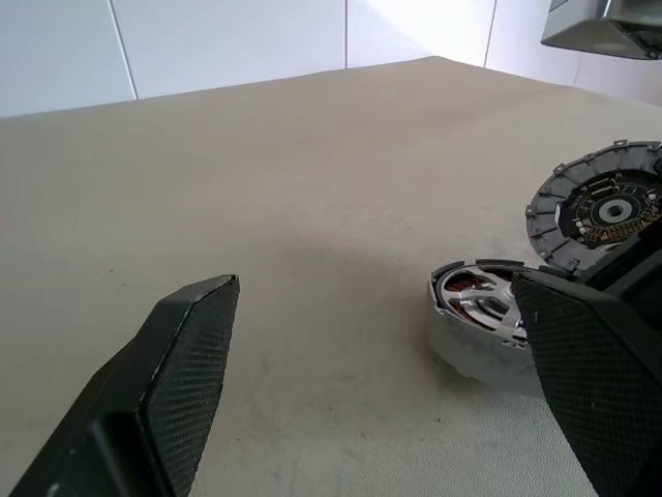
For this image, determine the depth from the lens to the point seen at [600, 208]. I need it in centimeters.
18.3 centimetres
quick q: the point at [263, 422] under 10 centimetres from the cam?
no
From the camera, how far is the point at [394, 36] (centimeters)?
80.3 centimetres
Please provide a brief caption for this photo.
Gripper above a table with round mechanical parts
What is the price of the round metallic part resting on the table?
The price of that part cannot be determined from the photo.
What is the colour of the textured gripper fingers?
The textured gripper fingers are black.
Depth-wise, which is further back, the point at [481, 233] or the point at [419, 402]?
the point at [481, 233]
